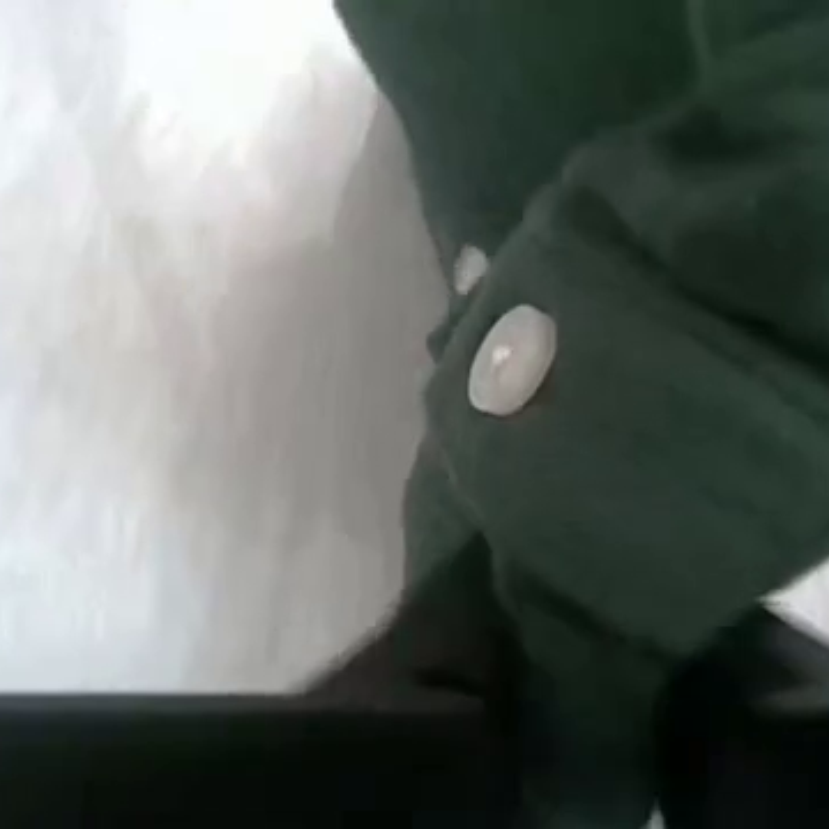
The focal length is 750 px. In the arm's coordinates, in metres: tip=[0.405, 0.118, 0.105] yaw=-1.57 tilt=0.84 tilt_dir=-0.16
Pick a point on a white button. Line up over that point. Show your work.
White button: pixel (512, 364)
Where the gripper would land: (559, 545)
Gap right in the image: about -0.014 m
Gap up in the image: about 0.009 m
Image right, in the arm's axes = (cos(yaw), sin(yaw)) = (cos(-1.57), sin(-1.57)) = (0.001, -1.000)
Image up, in the arm's axes = (-sin(yaw), cos(yaw)) = (1.000, 0.001)
Move = gap right * image right + gap up * image up = -0.014 * (0.001, -1.000) + 0.009 * (1.000, 0.001) = (0.009, 0.014) m
Goal = tip + move = (0.405, 0.118) + (0.009, 0.014) = (0.414, 0.132) m
Distance to move = sqrt(0.009^2 + 0.014^2) = 0.017 m
Lined up before moving (within 0.02 m)? 0.017 < 0.02, so yes
